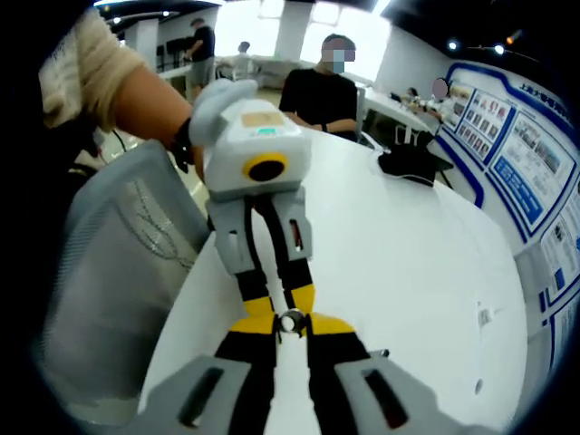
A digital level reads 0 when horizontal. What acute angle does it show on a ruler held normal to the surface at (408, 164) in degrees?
Around 11°.
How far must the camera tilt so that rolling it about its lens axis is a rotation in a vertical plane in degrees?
Around 49°.
